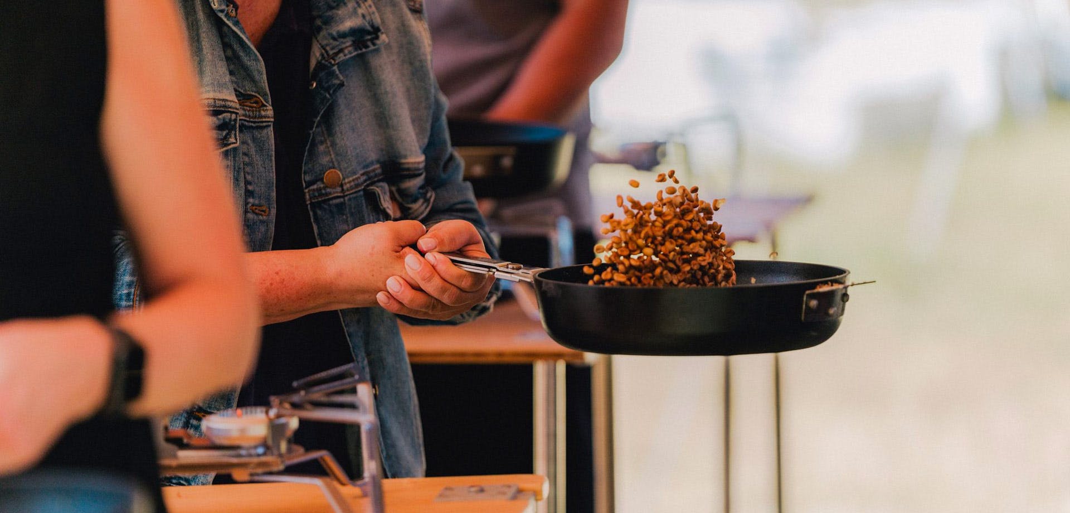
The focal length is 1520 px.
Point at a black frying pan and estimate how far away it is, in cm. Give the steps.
Position in the image: (685, 310)
Opposite edges: (447, 255), (842, 313)
Apparent span = sqrt((842 - 447)^2 + (313 - 255)^2) = 399 px
Physical span ≈ 35.6 cm
Distance from the camera = focal length * physical span / apparent span = 1520 * 35.6 / 399 = 135.6 cm
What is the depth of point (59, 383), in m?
0.96
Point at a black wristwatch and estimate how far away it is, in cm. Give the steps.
Position in the image: (124, 372)
Opposite edges: (120, 415), (129, 333)
Apparent span = sqrt((129 - 120)^2 + (415 - 333)^2) = 82 px
Physical span ≈ 5.3 cm
Distance from the camera = focal length * physical span / apparent span = 1520 * 5.3 / 82 = 98.2 cm
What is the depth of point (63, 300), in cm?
104.0
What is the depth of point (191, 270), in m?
1.05
